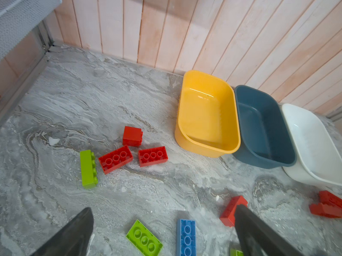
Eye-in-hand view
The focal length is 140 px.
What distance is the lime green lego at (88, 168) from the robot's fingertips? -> About 226 mm.
